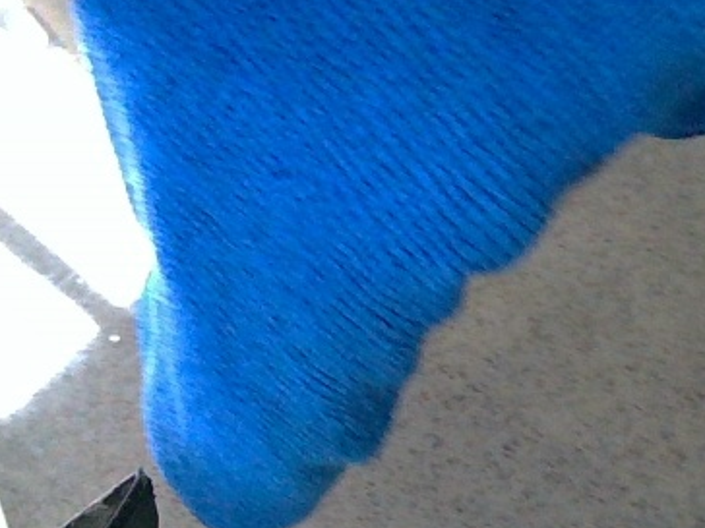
What's the camera's distance to the point at (359, 267) (cm)? Round it. -> 10 centimeters
What's the z-distance of the point at (407, 505) from the camera (cm)? Round it. -> 37 centimeters
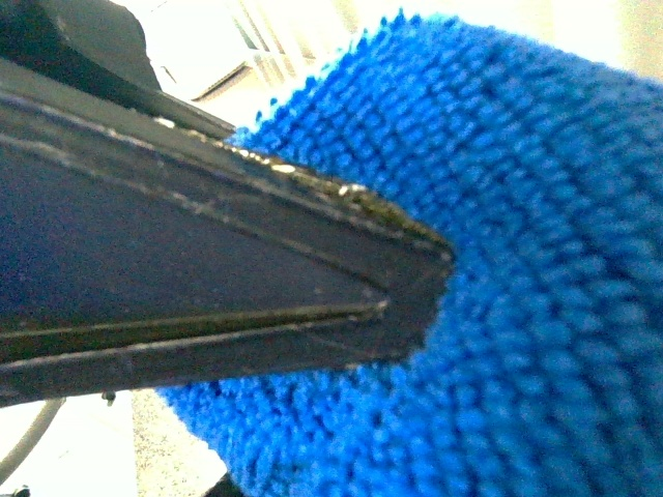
What's the camera's distance to the point at (607, 72) (cm)? Round it. -> 7 centimeters
What's the z-distance of the point at (184, 464) from the camera (cm)? Round it. -> 39 centimeters
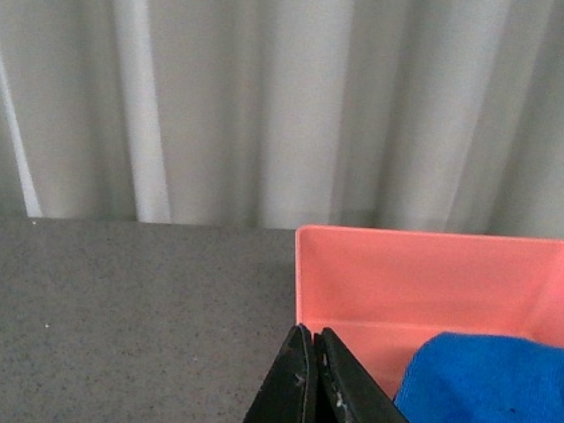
What's the camera's distance to the point at (4, 82) (cm)? Round it. -> 54 centimeters
What's the z-distance of the point at (397, 228) from the camera (cm)? Round it. -> 66 centimeters
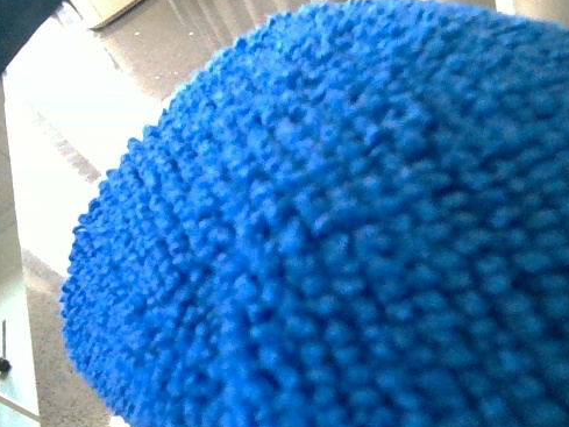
What's the camera's distance to the point at (267, 284) (cm)? Round it. -> 6 centimeters
What's the z-distance of the point at (516, 165) from the camera (cm)? Round it. -> 7 centimeters
